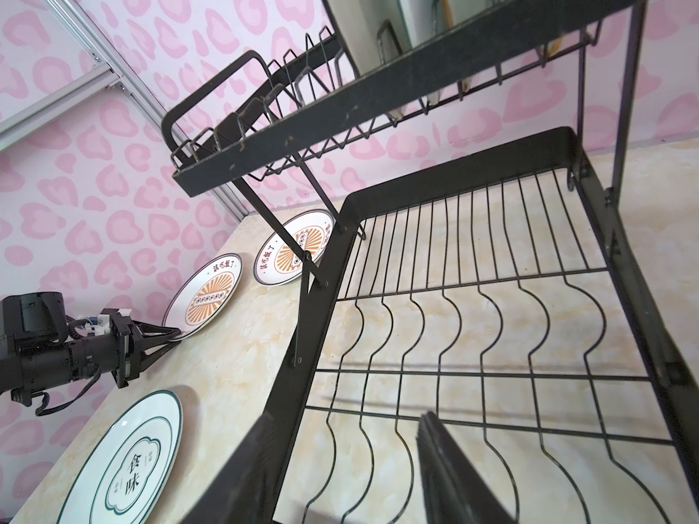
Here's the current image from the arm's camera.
What margin of depth does the point at (355, 180) have over the point at (627, 376)?
=> 0.392 m.
Along the optical axis, what's the offset from the point at (455, 399) to the point at (105, 150)?
=> 0.359 m.
What depth does the camera see the point at (328, 316) at?
=> 0.359 m.
Work out how far the point at (443, 242) is from the camera's viewpoint.
=> 0.380 m.
What's the z-distance of the point at (506, 115) from the camera?
=> 0.405 m.
The point at (328, 316) is how far from the point at (455, 399)?
=> 0.163 m.
how far is the point at (355, 180) from the point at (443, 242) in real life
=> 0.281 m.
